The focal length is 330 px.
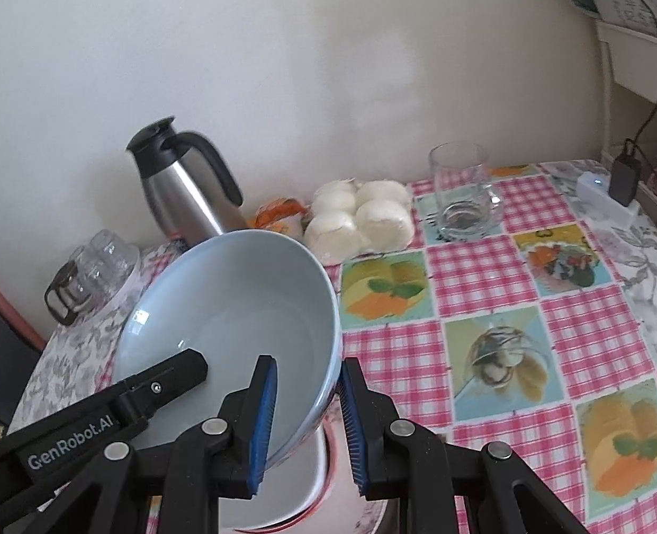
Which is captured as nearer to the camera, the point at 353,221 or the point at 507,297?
the point at 507,297

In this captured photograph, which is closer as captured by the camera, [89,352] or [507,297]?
[507,297]

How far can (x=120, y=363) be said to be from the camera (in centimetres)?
13.9

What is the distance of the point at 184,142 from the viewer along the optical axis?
15.08 inches

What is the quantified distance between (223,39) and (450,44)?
1.238ft

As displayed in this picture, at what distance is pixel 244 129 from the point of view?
54.6cm

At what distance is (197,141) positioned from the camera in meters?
0.379

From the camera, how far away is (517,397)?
9.98 inches

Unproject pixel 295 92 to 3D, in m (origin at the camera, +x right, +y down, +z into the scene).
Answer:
(-0.052, -0.298, 0.499)

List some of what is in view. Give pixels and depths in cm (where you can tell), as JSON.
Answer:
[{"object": "glass mug", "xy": [462, 193]}, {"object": "bowl", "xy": [240, 320], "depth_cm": 16.4}]

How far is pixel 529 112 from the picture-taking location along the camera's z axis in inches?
18.54

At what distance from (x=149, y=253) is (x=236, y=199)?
40.2 centimetres

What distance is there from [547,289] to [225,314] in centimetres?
34.8

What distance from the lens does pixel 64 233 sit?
0.722 meters

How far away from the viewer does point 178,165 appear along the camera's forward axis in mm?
412

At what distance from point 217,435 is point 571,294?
39.0 centimetres

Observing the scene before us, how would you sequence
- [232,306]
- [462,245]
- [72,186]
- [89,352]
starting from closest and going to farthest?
1. [232,306]
2. [462,245]
3. [89,352]
4. [72,186]

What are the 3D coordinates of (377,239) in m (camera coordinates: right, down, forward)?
(0.065, -0.036, 0.428)
